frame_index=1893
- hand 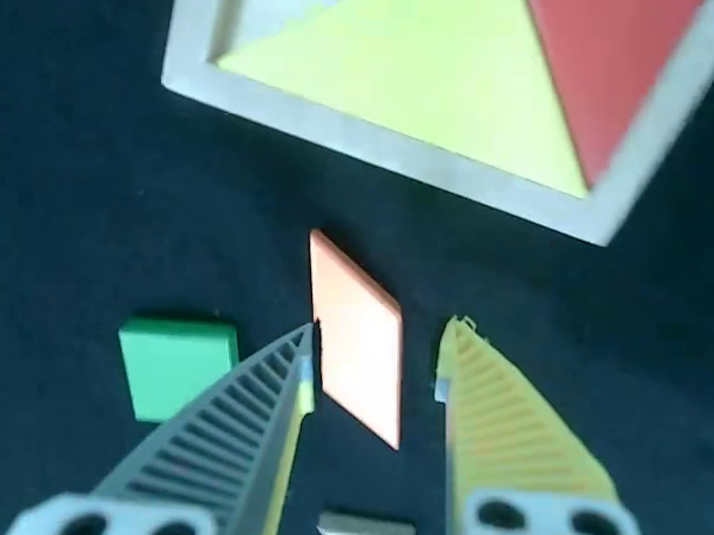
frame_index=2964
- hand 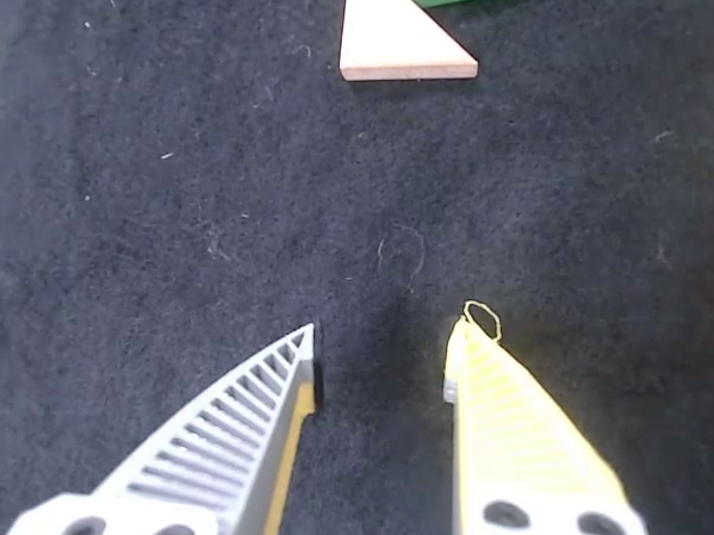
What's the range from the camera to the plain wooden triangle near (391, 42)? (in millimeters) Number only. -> 146
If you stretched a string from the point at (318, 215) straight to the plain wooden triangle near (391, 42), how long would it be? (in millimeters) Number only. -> 51
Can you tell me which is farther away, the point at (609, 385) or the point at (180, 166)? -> point at (180, 166)
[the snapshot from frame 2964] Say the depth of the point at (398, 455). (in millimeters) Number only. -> 144
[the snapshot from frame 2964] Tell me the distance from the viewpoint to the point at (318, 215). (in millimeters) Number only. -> 155
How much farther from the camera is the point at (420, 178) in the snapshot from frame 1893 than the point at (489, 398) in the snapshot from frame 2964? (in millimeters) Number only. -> 42
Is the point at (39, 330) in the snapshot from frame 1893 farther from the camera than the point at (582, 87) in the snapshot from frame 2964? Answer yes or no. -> yes
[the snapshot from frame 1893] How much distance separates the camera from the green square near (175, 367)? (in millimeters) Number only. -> 166
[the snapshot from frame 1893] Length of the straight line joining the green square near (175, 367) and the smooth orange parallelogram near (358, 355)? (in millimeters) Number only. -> 56
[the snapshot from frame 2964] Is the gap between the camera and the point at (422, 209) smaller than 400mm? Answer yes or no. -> yes
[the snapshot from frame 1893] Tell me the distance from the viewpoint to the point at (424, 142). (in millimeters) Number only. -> 136
